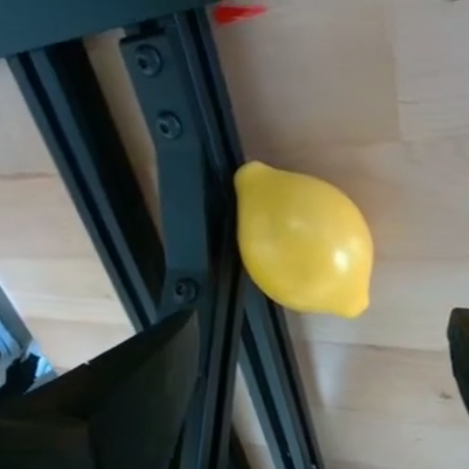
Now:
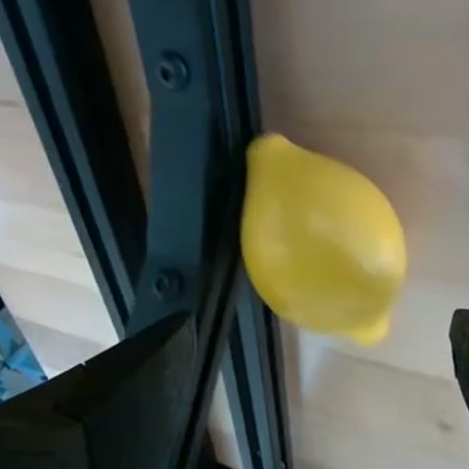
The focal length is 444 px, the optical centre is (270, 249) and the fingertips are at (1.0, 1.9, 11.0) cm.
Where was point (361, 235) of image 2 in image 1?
[333, 229]
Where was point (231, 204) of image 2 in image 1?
[228, 224]
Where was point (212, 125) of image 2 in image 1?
[205, 162]
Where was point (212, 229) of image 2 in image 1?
[215, 243]
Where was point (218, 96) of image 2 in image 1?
[206, 140]
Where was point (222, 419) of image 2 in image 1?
[253, 433]
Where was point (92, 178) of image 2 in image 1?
[116, 222]
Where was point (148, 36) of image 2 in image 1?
[147, 102]
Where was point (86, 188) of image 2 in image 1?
[111, 229]
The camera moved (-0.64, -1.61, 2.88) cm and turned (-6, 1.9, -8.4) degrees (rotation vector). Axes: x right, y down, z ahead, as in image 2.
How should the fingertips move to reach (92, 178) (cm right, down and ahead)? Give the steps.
In image 1: (116, 222)
Lens distortion: small
Without the rotation = (116, 222) rotated by (6, -1.9, 8.4) degrees = (106, 150)
Parallax in y = 150 - 178 = -28 px
Pixels from centre = 150 - 249 = -99 px
Depth = (focal length · move down - pixels from centre · move ahead) / parallax = (444 · (-1.61) - (-99) · 2.88) / (-28) = (-714.84 - (-285.12)) / (-28) = -429.72 / (-28) = 15.3 cm
Right of the camera = (x - centre x) · depth / focal length = (92 - 270) · 15.3 / 444 = -6.1 cm
Down from the camera = (y - centre y) · depth / focal length = (178 - 249) · 15.3 / 444 = -2.4 cm
Offset = (right, down, depth) - fingertips = (-6.1, -2.4, 15.3) - (1.0, 1.9, 11.0) = (-7.1, -4.3, 4.3) cm
Between the fingers? no
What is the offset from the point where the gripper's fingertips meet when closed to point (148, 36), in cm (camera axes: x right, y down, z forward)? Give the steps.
In image 1: (147, 102)
Lens distortion: small
Without the rotation = (147, 102) rotated by (6, -1.9, 8.4) degrees = (153, 28)
Parallax in y = 28 - 36 = -8 px, too small to triangulate
Depth ≈ 9.6 cm
Right of the camera = (x - centre x) · depth / focal length = (148 - 270) · 9.6 / 444 = -2.6 cm
Down from the camera = (y - centre y) · depth / focal length = (36 - 249) · 9.6 / 444 = -4.6 cm
Offset = (right, down, depth) - fingertips = (-2.6, -4.6, 9.6) - (1.0, 1.9, 11.0) = (-3.6, -6.5, -1.4) cm
Between the fingers? no
